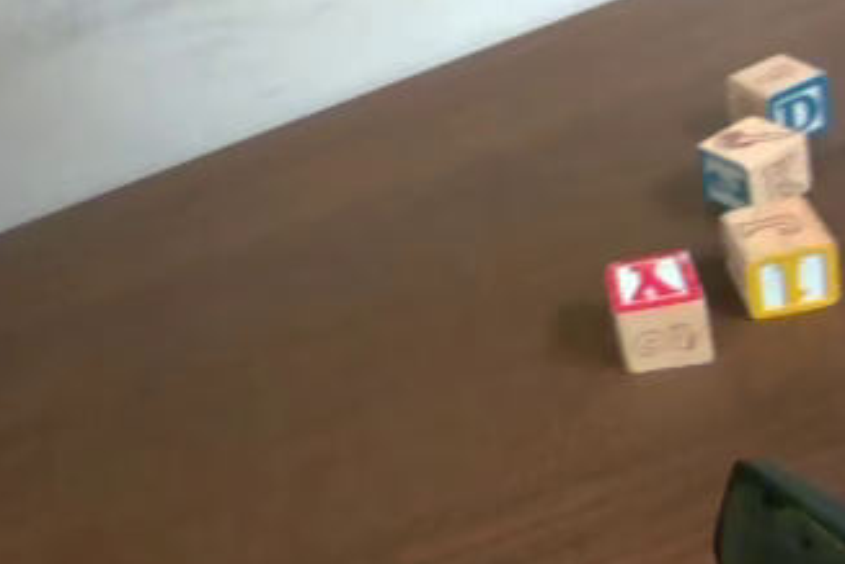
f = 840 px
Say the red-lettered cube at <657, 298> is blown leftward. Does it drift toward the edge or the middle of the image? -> the middle
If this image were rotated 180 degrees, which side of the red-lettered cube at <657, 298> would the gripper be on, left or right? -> right
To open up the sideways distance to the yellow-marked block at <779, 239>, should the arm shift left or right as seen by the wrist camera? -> left
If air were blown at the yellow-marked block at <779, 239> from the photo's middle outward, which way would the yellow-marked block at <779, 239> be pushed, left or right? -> right
